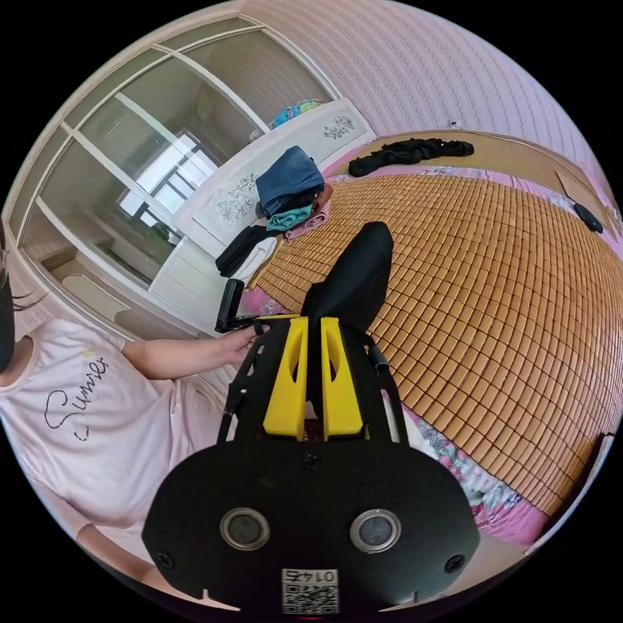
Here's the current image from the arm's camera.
How far into the scene is point <468, 239>, counting from the camera? Use inches. Just the number.

14.2

How far into the scene is point <161, 296>, counting from the camera? Use inches. Just the number.

43.3

How far into the scene is point <437, 189>, counting from the camera? Use inches. Just the number.

19.7

How far into the scene is point <364, 195>, counting from the camera? Use inches. Just the number.

28.6

